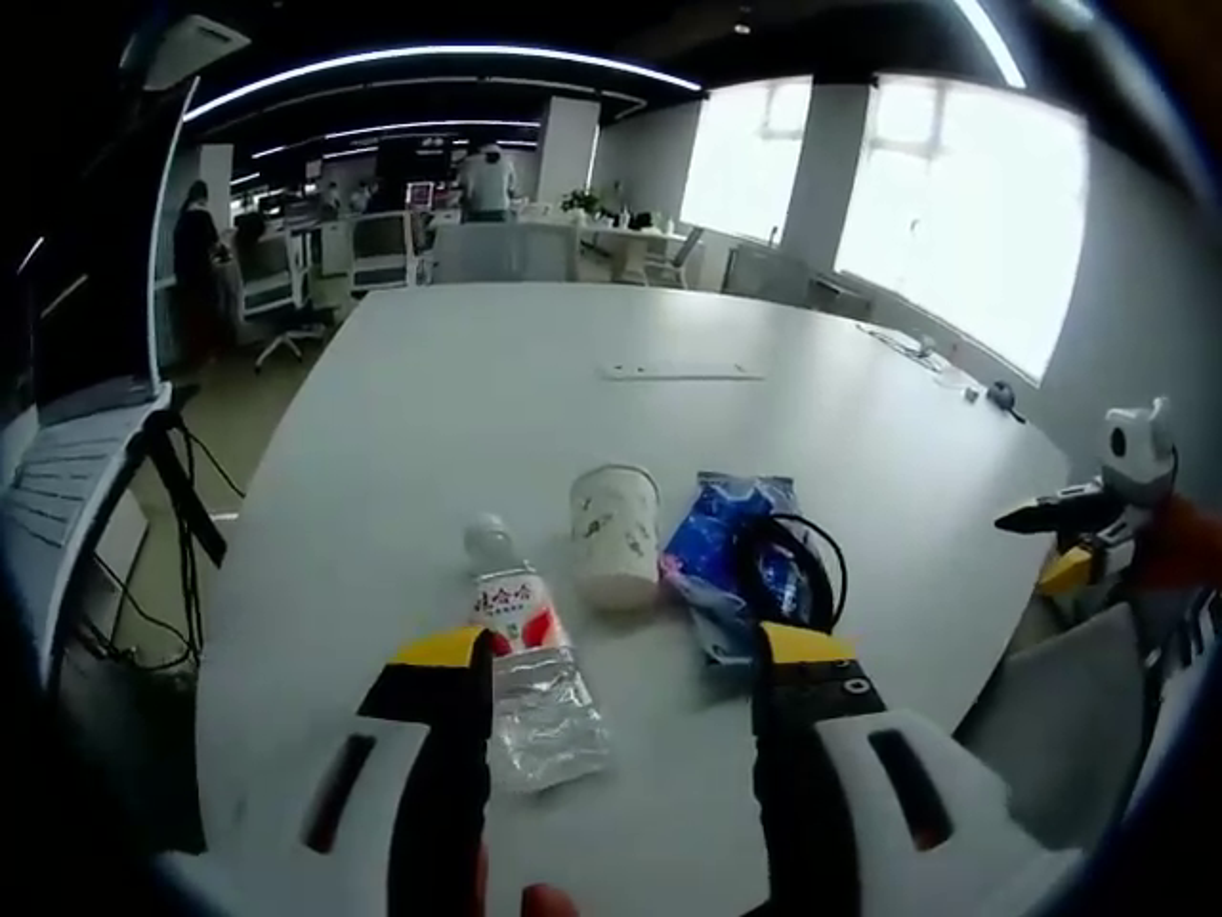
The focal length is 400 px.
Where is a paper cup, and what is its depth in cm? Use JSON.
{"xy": [615, 535], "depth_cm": 24.2}
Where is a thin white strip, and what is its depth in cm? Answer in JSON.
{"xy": [678, 373], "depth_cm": 60.8}
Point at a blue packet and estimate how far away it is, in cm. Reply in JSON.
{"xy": [736, 564], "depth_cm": 25.3}
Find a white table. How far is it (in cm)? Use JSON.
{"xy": [573, 421], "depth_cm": 45.2}
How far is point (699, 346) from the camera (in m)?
0.737
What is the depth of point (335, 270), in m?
3.653
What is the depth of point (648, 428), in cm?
46.5
